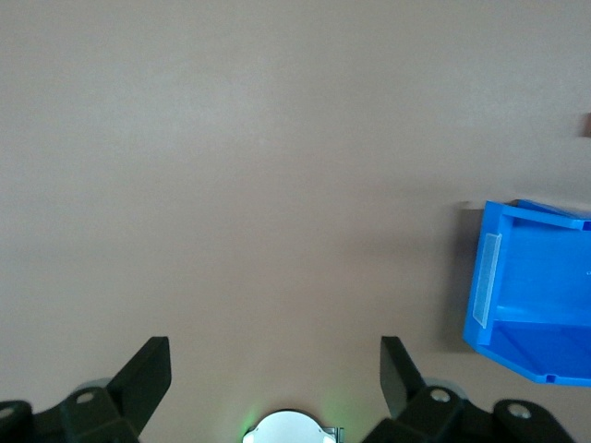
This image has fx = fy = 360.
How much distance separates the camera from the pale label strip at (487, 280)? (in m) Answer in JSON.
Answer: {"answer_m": 0.56}
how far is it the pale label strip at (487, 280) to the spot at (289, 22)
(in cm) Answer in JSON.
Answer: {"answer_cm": 51}
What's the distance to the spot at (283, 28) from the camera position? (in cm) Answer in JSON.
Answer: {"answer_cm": 55}
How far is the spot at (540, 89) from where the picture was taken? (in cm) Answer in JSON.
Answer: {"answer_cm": 55}
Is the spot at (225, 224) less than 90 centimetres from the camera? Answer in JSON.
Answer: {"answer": true}
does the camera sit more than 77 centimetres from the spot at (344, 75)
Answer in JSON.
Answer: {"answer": false}
